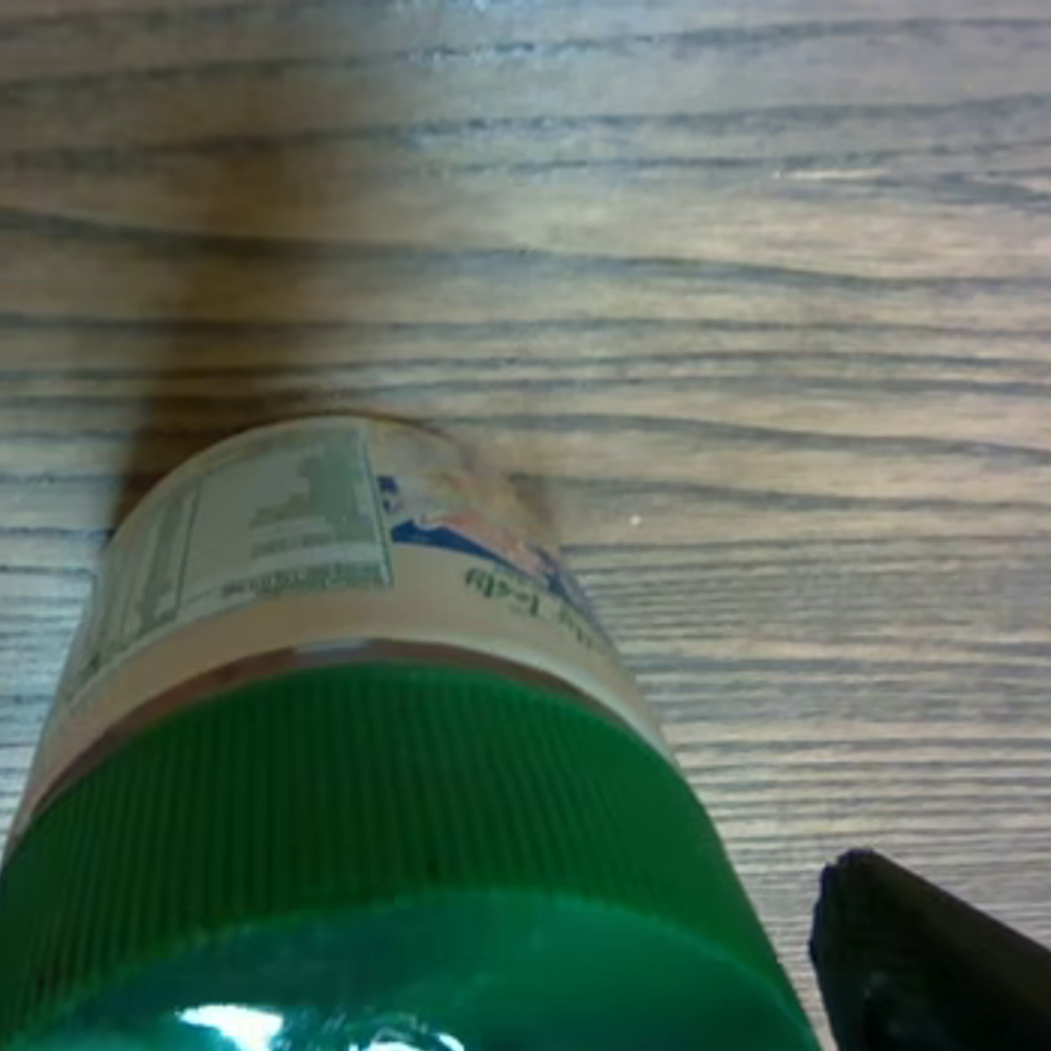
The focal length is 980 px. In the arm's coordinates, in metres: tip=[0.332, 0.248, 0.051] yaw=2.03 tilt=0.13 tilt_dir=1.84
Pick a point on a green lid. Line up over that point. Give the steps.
Green lid: pixel (377, 907)
Spot straight below the gripper: (334, 609)
Error right in the picture ≈ -0.004 m
Error up in the picture ≈ 0.024 m (as if seen from straight overhead; perspective puts the point's pixel below the landing spot)
Picture right, in the arm's axes = (cos(yaw), sin(yaw)) = (cos(2.03), sin(2.03)) = (-0.443, 0.896)
Picture up, in the arm's axes = (-sin(yaw), cos(yaw)) = (-0.896, -0.443)
Move = error right · picture right + error up · picture up = -0.004 · (-0.443, 0.896) + 0.024 · (-0.896, -0.443) = (-0.020, -0.014) m
New position = tip + move = (0.332, 0.248) + (-0.020, -0.014) = (0.312, 0.234) m
Length of the move = √((-0.020)² + (-0.014)²) = 0.024 m
Lined up to begin with (within 0.02 m)? 0.024 ≥ 0.02, so no
